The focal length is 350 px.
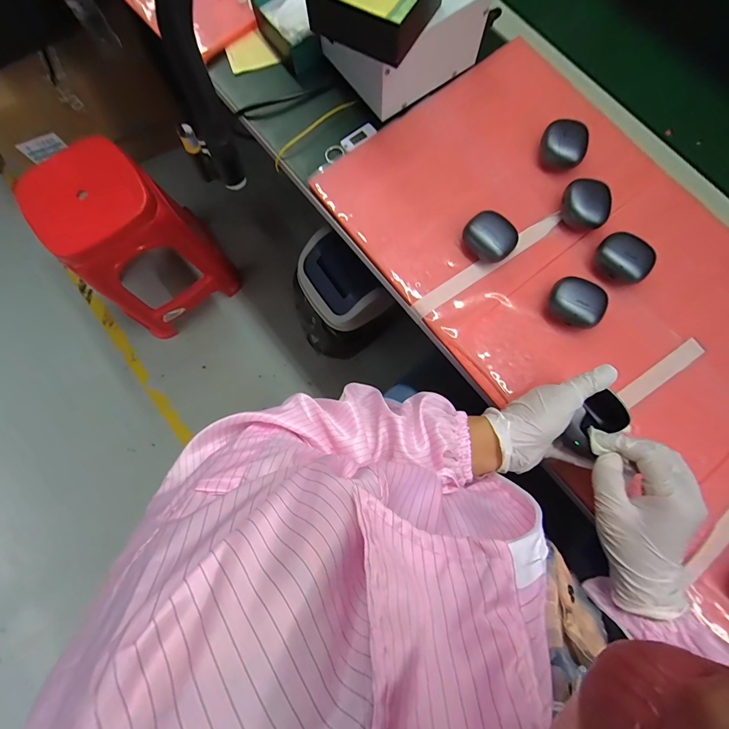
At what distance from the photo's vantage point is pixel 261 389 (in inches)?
46.16

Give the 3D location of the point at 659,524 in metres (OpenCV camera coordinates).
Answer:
(0.227, 0.123, 0.271)

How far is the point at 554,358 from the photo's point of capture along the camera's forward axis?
0.383 metres

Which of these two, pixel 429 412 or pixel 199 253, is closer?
pixel 429 412

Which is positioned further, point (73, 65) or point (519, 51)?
point (73, 65)

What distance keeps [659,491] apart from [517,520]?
0.134 m

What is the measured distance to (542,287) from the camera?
390 mm

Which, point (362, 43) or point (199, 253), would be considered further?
point (199, 253)

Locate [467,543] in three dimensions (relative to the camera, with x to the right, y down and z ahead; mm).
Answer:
(43, 75, 147)

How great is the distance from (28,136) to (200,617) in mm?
1649

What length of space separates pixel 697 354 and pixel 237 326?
3.707 feet

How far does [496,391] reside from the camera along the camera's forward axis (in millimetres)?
381

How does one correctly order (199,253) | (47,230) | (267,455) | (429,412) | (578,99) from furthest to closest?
1. (199,253)
2. (47,230)
3. (578,99)
4. (429,412)
5. (267,455)

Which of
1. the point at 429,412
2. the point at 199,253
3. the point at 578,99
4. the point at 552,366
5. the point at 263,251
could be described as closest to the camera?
the point at 429,412

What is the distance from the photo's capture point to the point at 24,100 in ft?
3.475

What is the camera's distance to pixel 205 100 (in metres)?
0.355

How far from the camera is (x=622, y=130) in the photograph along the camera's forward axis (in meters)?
0.430

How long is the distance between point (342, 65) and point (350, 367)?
78.3 cm

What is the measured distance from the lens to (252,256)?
1.263 m

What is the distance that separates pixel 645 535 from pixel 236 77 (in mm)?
685

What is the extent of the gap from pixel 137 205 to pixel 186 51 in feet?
2.137

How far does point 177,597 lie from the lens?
104mm

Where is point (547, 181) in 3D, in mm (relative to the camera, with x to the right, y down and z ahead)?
(218, -218, 421)
